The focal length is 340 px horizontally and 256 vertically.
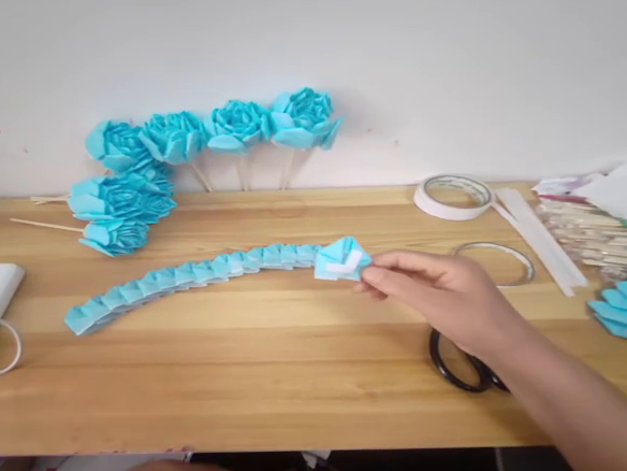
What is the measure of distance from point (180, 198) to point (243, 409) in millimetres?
353

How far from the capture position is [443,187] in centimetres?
51.5

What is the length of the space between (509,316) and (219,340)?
23.4 centimetres

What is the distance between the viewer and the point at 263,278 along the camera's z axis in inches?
14.37

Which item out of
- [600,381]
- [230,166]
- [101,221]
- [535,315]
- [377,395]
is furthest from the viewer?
[230,166]

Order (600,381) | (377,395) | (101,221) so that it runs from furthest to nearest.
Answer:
1. (101,221)
2. (377,395)
3. (600,381)

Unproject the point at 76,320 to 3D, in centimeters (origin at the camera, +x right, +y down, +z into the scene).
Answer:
(-23.6, 11.2, 29.6)

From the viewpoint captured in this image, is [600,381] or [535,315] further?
[535,315]

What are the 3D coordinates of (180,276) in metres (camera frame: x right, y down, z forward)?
(-0.146, 0.059, 0.349)

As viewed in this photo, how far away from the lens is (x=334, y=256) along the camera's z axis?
243 millimetres

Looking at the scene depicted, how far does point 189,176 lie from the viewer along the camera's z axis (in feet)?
1.446

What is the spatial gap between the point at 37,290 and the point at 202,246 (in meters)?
0.195

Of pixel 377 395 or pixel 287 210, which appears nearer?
pixel 377 395

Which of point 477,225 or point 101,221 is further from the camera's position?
point 477,225

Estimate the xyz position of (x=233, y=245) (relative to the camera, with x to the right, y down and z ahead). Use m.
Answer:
(-0.098, 0.016, 0.403)

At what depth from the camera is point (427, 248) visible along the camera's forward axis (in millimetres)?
426

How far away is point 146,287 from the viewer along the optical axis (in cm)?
33.2

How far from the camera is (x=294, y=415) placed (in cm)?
27.2

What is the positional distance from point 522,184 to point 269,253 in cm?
39.2

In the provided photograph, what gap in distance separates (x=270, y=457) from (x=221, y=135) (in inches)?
19.65

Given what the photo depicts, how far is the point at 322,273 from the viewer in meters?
0.243

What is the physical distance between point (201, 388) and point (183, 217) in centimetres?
27.3

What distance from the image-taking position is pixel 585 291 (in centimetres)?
40.3
